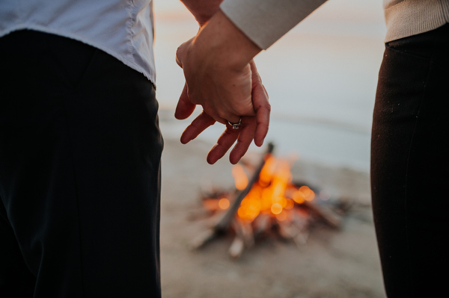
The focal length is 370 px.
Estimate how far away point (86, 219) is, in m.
0.658
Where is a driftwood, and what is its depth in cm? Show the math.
Pixel: (232, 209)
Endpoints: (197, 248), (274, 146)
Apparent size = √((274 − 197)² + (248 − 146)²) = 128 px
True size ≈ 57.0 cm
Depth = focal length × true size ÷ apparent size = 370 × 57.0 ÷ 128 = 164.8 cm
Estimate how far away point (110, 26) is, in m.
0.650
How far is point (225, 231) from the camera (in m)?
1.687
